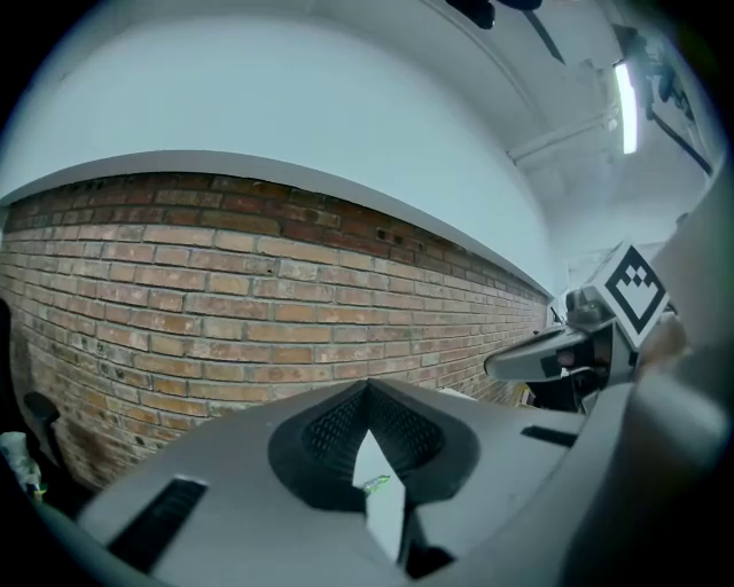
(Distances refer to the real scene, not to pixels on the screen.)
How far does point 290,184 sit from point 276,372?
0.523 m

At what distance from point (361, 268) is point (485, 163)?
1.149 meters

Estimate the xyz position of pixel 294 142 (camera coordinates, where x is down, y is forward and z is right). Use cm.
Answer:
(-37.5, 32.4, -17.3)

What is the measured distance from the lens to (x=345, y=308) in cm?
52.8

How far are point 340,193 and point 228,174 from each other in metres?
0.319

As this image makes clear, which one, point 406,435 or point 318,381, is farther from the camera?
point 318,381

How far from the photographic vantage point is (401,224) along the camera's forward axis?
25.36 inches

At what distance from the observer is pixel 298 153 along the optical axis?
0.330m

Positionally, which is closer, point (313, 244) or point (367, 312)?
point (313, 244)

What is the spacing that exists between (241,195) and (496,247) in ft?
3.590

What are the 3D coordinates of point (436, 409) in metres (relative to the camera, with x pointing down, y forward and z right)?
(0.046, 0.059, 0.029)

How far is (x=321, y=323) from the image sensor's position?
0.494 meters

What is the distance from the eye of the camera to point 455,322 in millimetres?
776

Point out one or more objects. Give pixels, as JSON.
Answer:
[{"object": "packet", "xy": [376, 485]}]

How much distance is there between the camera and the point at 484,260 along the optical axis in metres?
0.944

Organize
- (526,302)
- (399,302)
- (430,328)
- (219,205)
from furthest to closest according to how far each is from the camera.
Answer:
(526,302) → (430,328) → (399,302) → (219,205)

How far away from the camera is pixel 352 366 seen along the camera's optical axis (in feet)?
1.737

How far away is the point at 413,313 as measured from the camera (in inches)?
25.61
